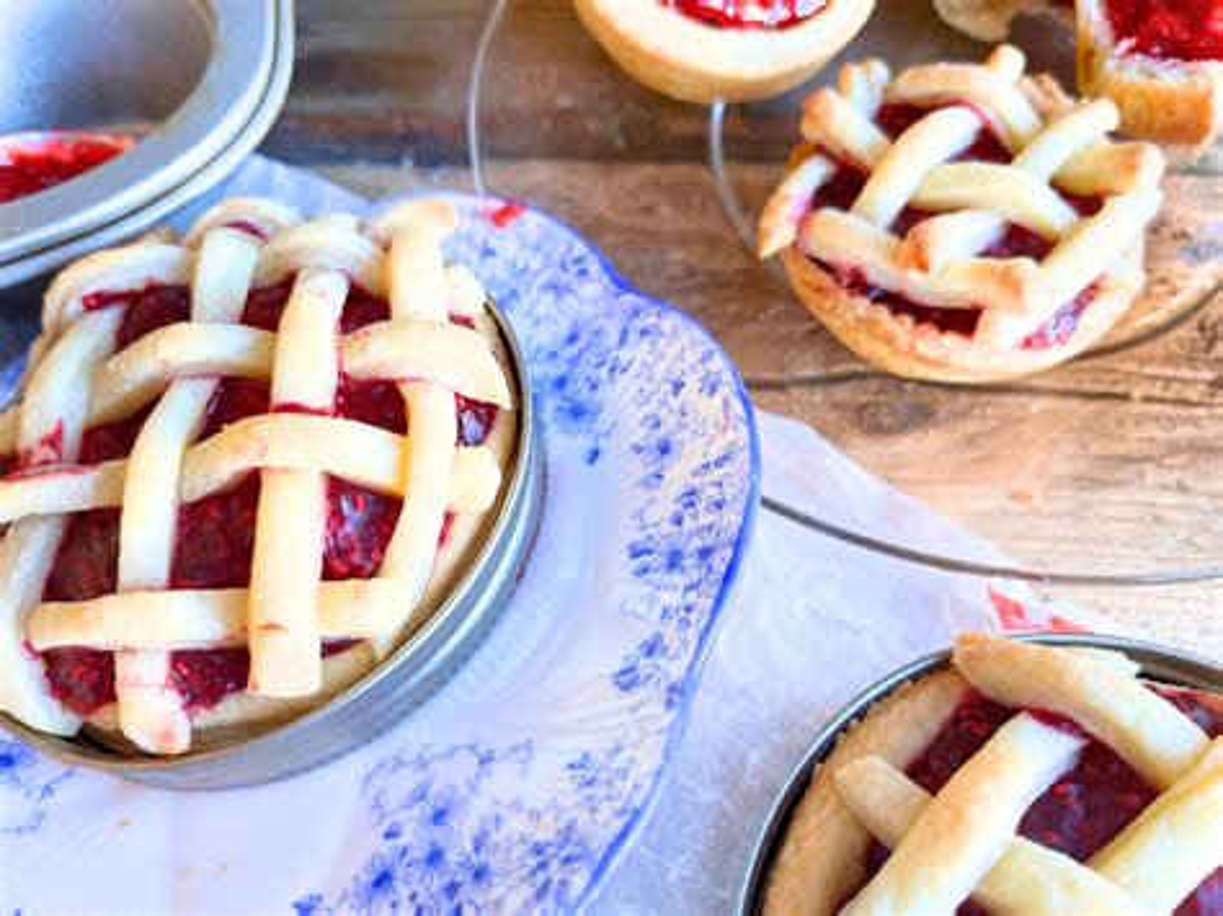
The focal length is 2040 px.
i wonder if the large lattice tart @ (961, 218) is wider than 1 inch
(yes/no) yes
is the red jam in dish @ (230, 509) thinner than 2 inches across
(yes/no) no
What's the camera depth reading for the red jam in dish @ (230, 509)? Round it. Don't use digits. thirteen inches
